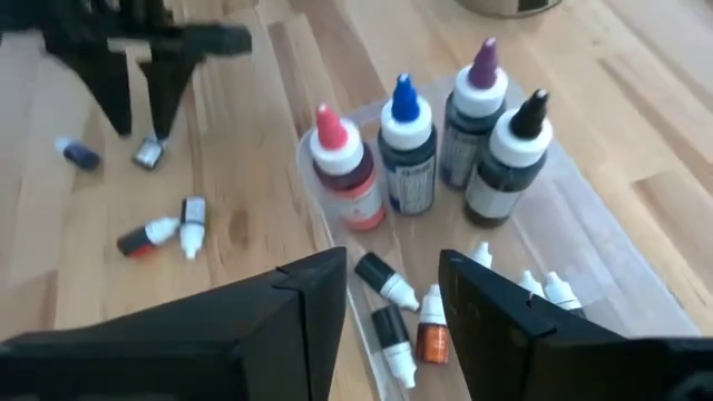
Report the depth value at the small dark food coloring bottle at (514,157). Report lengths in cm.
18 cm

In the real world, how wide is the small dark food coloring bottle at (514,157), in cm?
3 cm

